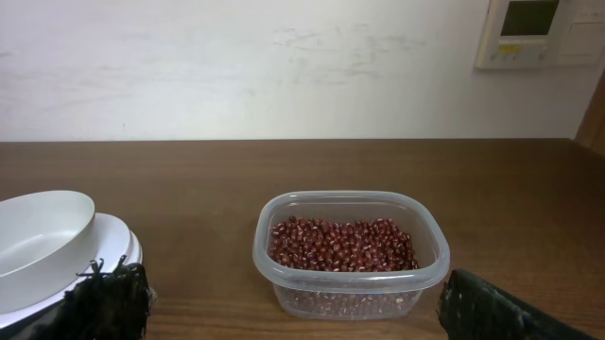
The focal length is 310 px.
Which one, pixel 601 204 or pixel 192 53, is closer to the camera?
pixel 601 204

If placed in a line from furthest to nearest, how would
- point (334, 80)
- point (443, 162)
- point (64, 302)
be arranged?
point (334, 80) → point (443, 162) → point (64, 302)

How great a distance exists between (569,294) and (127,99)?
2.353 feet

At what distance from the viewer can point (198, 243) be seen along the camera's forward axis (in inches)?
14.31

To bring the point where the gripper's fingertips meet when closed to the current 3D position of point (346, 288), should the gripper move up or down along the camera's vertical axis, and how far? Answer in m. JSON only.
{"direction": "down", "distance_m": 0.052}

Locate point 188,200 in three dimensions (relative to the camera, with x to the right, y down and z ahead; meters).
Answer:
(-0.160, 0.045, 0.442)

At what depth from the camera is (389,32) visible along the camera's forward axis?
53.7 centimetres

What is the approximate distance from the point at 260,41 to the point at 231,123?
16.8 cm

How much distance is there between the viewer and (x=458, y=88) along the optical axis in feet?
1.905

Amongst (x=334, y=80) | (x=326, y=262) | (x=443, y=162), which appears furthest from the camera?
(x=334, y=80)

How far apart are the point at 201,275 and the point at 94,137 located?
0.483 metres

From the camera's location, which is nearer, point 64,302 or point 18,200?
point 64,302

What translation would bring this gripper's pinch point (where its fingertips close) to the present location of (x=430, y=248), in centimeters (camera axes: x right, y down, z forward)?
(11.3, 3.4, 17.0)

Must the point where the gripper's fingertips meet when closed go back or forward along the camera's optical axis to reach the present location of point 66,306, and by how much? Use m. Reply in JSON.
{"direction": "back", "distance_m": 0.029}

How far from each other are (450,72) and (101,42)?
25.15 inches

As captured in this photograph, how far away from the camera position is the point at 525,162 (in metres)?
0.534

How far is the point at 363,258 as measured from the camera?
277 mm

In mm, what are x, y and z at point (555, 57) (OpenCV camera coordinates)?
(457, -201, 544)

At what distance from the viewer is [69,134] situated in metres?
0.629

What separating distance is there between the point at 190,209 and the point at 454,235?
0.343m

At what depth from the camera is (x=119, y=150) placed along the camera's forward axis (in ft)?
1.951

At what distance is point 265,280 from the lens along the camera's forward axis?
0.314 m

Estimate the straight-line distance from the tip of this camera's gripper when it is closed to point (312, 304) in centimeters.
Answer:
17.9

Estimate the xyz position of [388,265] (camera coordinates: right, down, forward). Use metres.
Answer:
(0.080, 0.087, 0.276)

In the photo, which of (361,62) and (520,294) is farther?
(361,62)

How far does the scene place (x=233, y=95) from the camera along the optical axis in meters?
0.591

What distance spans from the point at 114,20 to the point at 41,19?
128 millimetres
